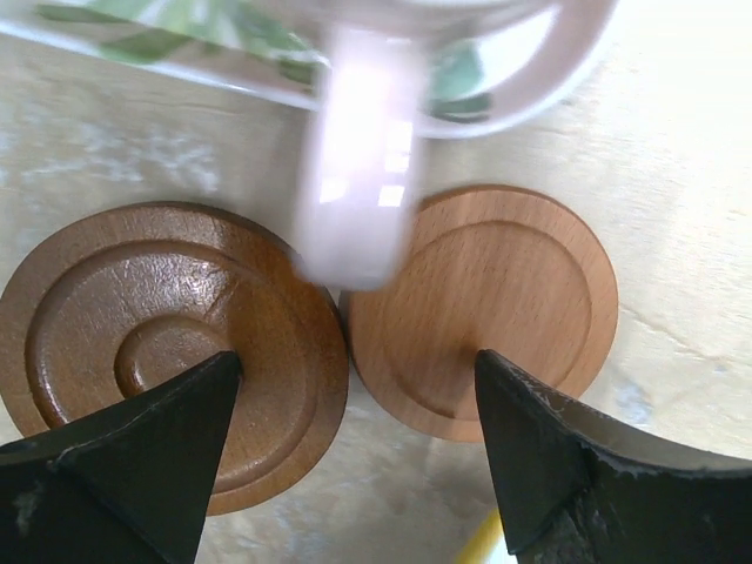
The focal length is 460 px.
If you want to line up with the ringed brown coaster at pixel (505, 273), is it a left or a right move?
right
